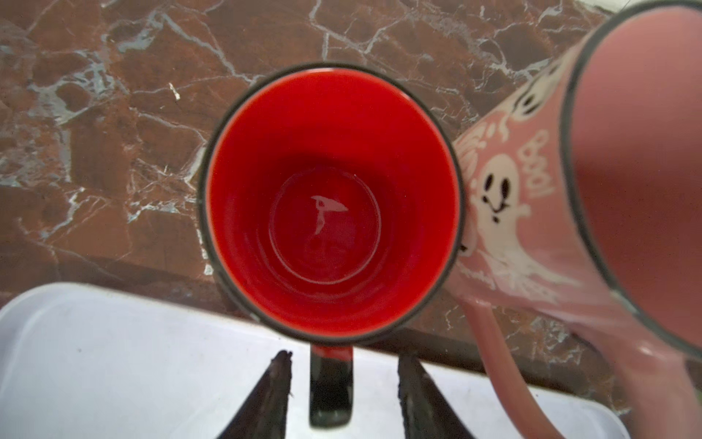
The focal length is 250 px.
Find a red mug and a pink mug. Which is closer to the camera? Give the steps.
Red mug: pixel (332, 197), depth ≈ 15.5 cm
Pink mug: pixel (569, 198), depth ≈ 5.6 cm
Comparison: 5.6 < 15.5
Closer to the camera: pink mug
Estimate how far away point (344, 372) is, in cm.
8.2
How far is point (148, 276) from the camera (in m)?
0.15
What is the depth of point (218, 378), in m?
0.14
